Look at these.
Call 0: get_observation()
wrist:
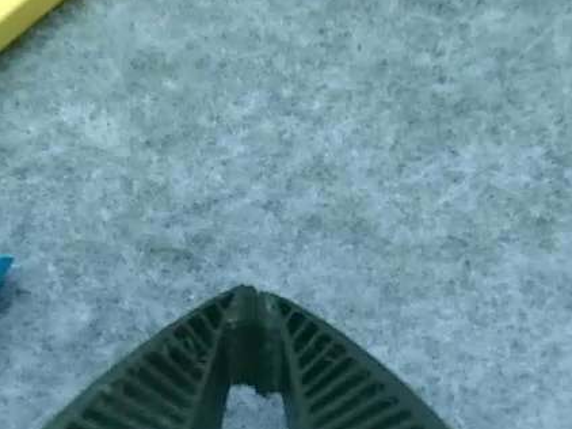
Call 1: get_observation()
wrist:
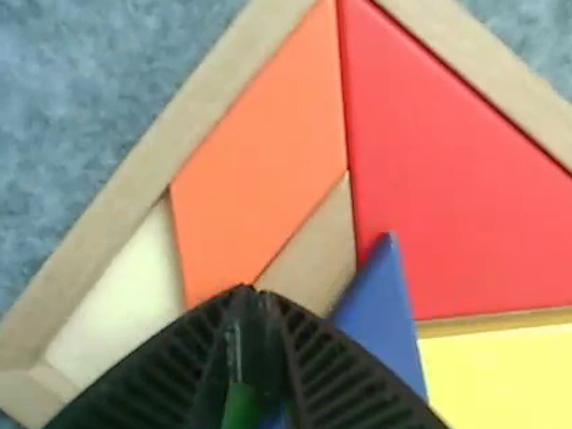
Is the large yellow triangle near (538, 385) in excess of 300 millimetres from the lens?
no
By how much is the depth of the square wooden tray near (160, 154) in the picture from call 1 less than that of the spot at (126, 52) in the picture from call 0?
23 millimetres
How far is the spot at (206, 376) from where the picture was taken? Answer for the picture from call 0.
approximately 99 millimetres
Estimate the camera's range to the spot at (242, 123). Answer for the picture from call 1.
approximately 117 millimetres
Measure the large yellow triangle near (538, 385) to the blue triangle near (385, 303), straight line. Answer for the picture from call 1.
approximately 39 millimetres
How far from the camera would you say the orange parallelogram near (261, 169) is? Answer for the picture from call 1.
approximately 119 millimetres
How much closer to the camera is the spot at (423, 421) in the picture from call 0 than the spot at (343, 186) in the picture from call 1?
29 millimetres
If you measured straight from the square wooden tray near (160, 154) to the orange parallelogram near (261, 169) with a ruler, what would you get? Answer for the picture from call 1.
approximately 20 millimetres
